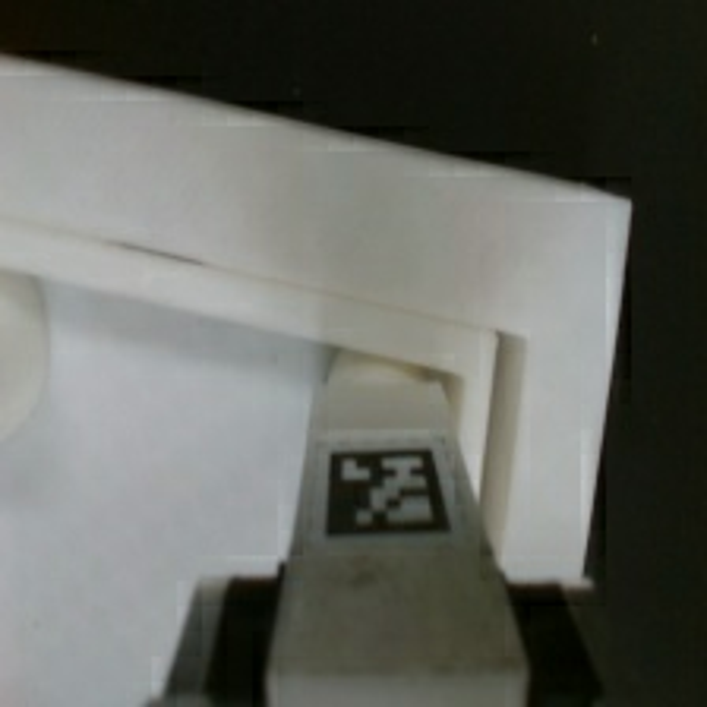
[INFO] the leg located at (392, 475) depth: 0.085 m
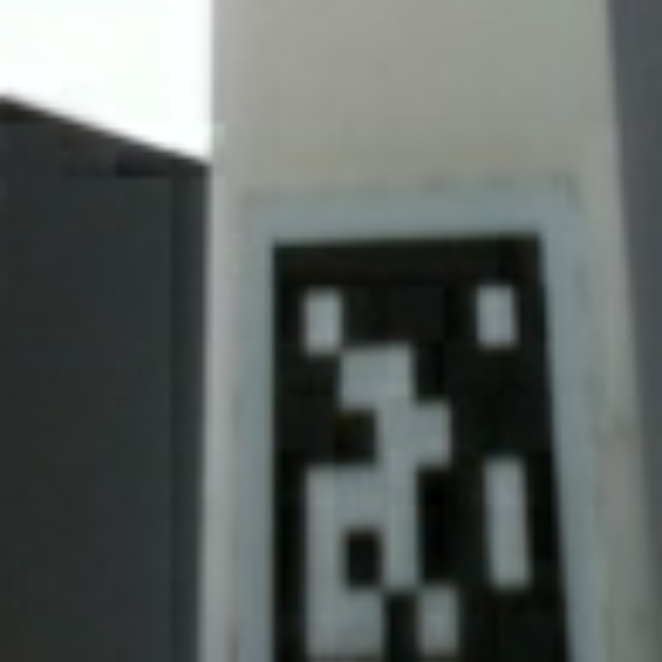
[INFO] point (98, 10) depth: 0.135 m
